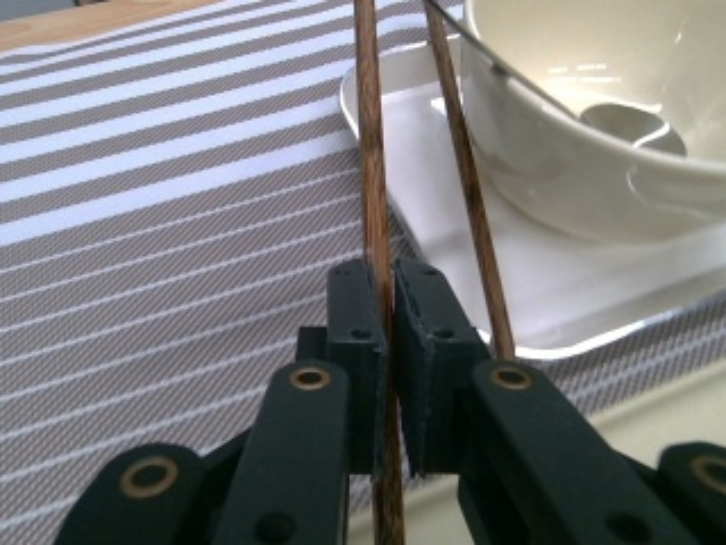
ok so point (289, 207) and point (384, 280), which one is further away from the camera in this shot
Answer:
point (289, 207)
Judge whether point (141, 330) lies more than 7 centimetres away from the camera. Write 1 for yes and 0 for no.
Answer:
1
Depth of point (477, 144) from the viewer? Measure in cm.
Answer:
17.6 centimetres
Tell me how far into the scene point (207, 384) sits, measured from the camera. Measure in cm.
Answer:
15.6 centimetres
I want the one farther from the camera, point (10, 119) or point (620, 198).
Answer:
point (10, 119)
Can you measure point (477, 144) to point (289, 207)? Measure in cm.
Answer:
7.5 centimetres
